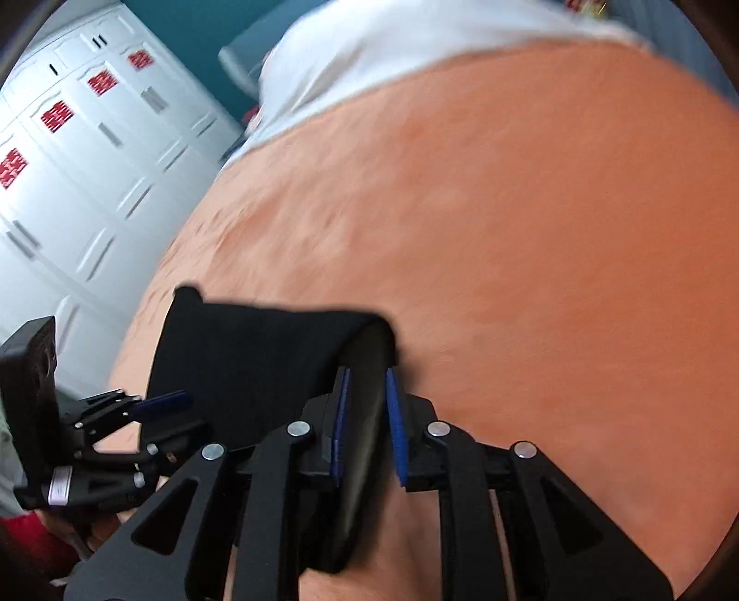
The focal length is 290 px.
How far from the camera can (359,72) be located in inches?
27.17

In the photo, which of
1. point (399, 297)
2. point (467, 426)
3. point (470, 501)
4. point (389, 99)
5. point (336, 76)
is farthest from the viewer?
point (336, 76)

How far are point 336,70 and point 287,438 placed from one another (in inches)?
40.14

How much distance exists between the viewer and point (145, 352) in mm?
484

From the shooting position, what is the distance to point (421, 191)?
0.999 feet

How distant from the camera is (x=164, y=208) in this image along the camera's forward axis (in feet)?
4.264

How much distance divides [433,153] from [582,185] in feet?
0.665

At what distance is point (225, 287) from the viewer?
41.3 cm

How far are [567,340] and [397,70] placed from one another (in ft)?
2.839

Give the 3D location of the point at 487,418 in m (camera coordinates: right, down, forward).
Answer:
(0.073, 0.073, 0.154)

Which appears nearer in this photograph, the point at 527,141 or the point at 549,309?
the point at 549,309

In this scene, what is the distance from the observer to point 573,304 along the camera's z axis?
0.531 ft

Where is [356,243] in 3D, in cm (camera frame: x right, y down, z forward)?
(-1.5, -6.2, 30.6)

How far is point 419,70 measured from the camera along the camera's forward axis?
62.1 cm

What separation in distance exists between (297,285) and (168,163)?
175.4 centimetres

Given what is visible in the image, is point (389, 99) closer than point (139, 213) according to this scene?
Yes

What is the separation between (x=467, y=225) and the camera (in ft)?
0.806
